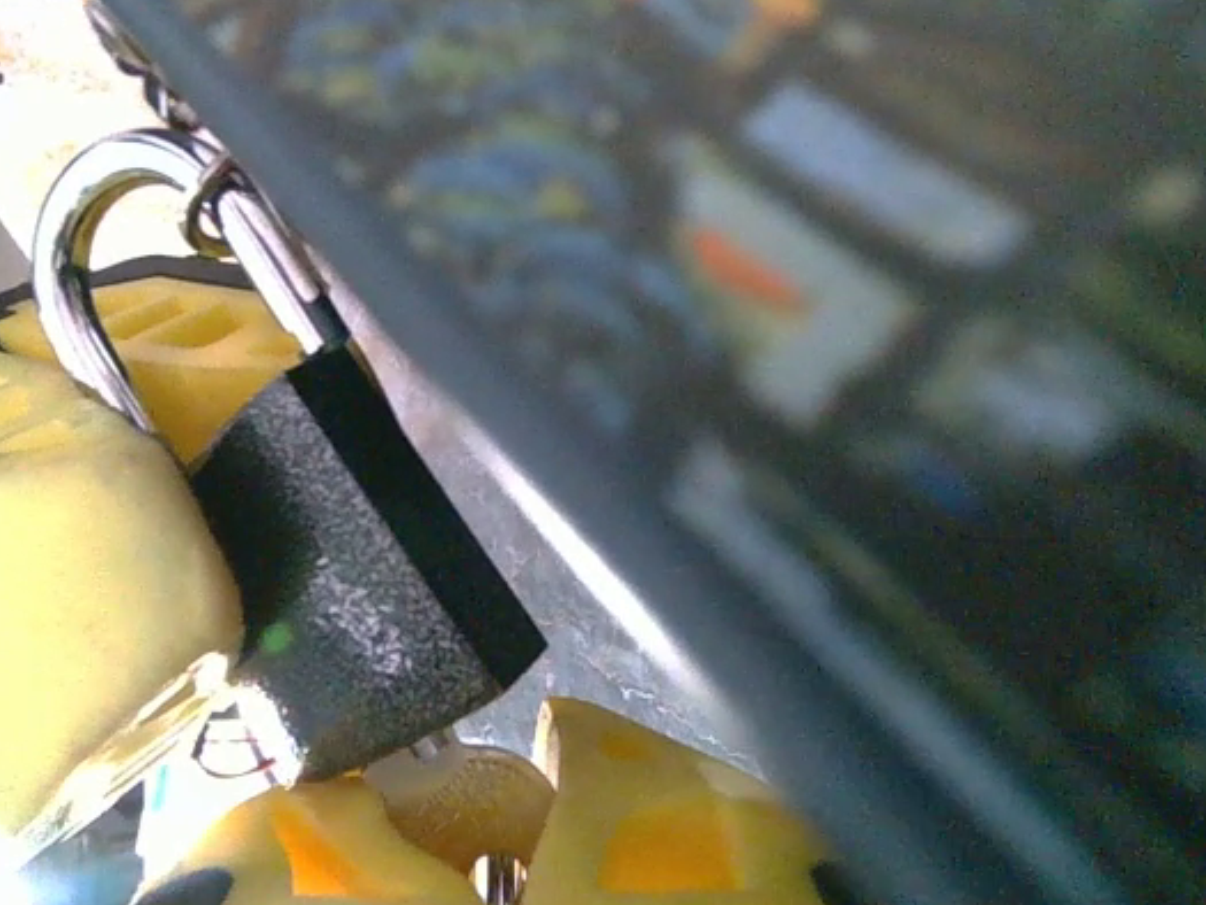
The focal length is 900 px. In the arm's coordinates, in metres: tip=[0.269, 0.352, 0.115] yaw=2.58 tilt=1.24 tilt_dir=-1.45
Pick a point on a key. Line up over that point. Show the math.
Key: at (453, 795)
Going straight down, the gripper lands at: (518, 764)
Error right in the picture: about 0.014 m, ignoring height (the point only appears left of the landing spot because of the viewpoint)
Error up in the picture: about -0.003 m
Picture right, in the arm's axes = (cos(yaw), sin(yaw)) = (cos(2.58), sin(2.58)) = (-0.846, 0.533)
Picture up, in the arm's axes = (-sin(yaw), cos(yaw)) = (-0.533, -0.846)
Move = error right * picture right + error up * picture up = 0.014 * (-0.846, 0.533) + (-0.003) * (-0.533, -0.846) = (-0.010, 0.010) m
New position = tip + move = (0.269, 0.352) + (-0.010, 0.010) = (0.259, 0.362) m
Length of the move = sqrt((-0.010)^2 + 0.010^2) = 0.014 m
Lined up to begin with (within 0.02 m)? 0.014 < 0.02, so yes
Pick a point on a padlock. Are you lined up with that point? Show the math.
Padlock: at (357, 573)
Going straight down, the gripper lands at: (518, 764)
Error right in the picture: about 0.025 m, ignoring height (the point only appears left of the landing spot because of the viewpoint)
Error up in the picture: about 0.013 m
Picture right, in the arm's axes = (cos(yaw), sin(yaw)) = (cos(2.58), sin(2.58)) = (-0.846, 0.533)
Picture up, in the arm's axes = (-sin(yaw), cos(yaw)) = (-0.533, -0.846)
Move = error right * picture right + error up * picture up = 0.025 * (-0.846, 0.533) + 0.013 * (-0.533, -0.846) = (-0.028, 0.002) m
New position = tip + move = (0.269, 0.352) + (-0.028, 0.002) = (0.241, 0.354) m
Length of the move = sqrt((-0.028)^2 + 0.002^2) = 0.028 m
Lined up (within 0.02 m)? 0.028 >= 0.02, so no
